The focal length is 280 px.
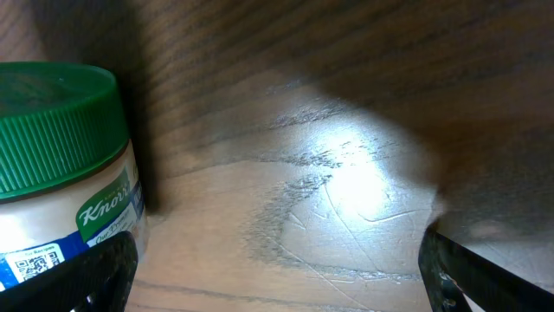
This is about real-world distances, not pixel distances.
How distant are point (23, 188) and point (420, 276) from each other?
0.129m

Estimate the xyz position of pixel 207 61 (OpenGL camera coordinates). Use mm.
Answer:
(-23, 32, -96)

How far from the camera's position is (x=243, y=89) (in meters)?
0.095

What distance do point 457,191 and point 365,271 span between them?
1.91 inches

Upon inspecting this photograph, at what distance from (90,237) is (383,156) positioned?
3.91 inches

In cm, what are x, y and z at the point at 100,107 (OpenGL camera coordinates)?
(-5.4, 1.5, -8.7)

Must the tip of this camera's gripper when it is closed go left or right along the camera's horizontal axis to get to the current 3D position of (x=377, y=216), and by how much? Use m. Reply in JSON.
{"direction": "right", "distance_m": 0.036}

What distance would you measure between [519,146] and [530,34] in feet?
0.090

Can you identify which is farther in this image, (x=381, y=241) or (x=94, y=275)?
(x=381, y=241)

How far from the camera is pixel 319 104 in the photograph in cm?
8.7

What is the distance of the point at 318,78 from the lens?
0.084 meters

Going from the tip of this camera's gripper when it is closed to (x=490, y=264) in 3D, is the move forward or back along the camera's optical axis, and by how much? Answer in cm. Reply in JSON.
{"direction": "back", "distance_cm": 2.2}

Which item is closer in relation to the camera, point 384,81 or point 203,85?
point 384,81

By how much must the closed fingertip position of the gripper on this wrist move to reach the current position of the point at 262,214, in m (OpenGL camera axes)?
(-0.005, 0.010, -0.023)

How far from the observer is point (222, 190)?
12.1 cm

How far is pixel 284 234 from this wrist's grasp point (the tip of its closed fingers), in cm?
2.4

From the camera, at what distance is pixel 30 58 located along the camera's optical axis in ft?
0.427

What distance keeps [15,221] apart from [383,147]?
0.353ft

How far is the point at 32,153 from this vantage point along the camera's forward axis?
7.5cm

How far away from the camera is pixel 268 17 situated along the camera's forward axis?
8.2cm

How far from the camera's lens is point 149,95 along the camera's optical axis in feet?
0.370

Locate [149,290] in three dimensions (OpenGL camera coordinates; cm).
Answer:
(-8.6, -9.3, -19.2)

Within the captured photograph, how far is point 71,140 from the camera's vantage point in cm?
8.1
